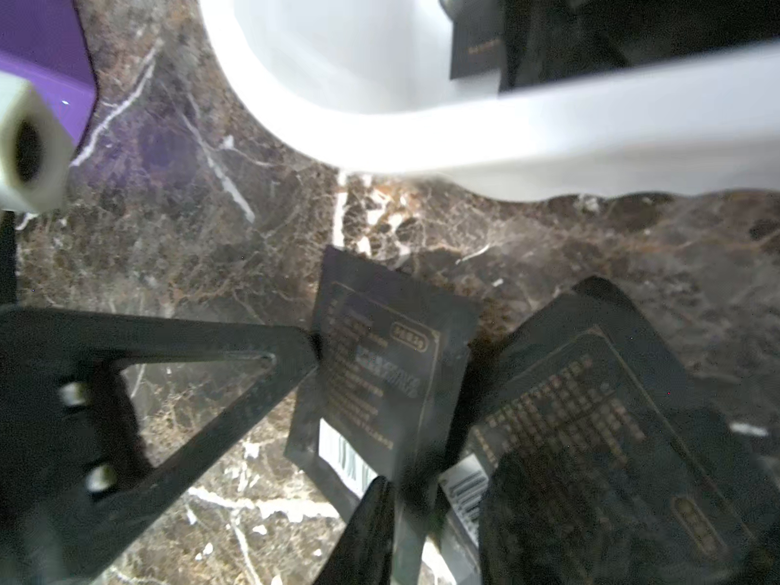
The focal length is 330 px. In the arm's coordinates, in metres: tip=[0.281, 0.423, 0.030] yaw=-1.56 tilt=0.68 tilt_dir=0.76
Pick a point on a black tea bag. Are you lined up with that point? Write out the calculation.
Black tea bag: pixel (384, 365)
Going straight down, the gripper lands at: (453, 468)
Offset right in the picture ≈ -0.026 m
Offset up in the picture ≈ 0.029 m
Picture right, in the arm's axes = (cos(yaw), sin(yaw)) = (cos(-1.56), sin(-1.56)) = (0.011, -1.000)
Picture up, in the arm's axes = (-sin(yaw), cos(yaw)) = (1.000, 0.011)
Move = offset right * picture right + offset up * picture up = -0.026 * (0.011, -1.000) + 0.029 * (1.000, 0.011) = (0.029, 0.026) m
New position = tip + move = (0.281, 0.423) + (0.029, 0.026) = (0.310, 0.449) m
Distance to move = sqrt(0.029^2 + 0.026^2) = 0.039 m
Lined up (within 0.02 m)? 0.039 >= 0.02, so no
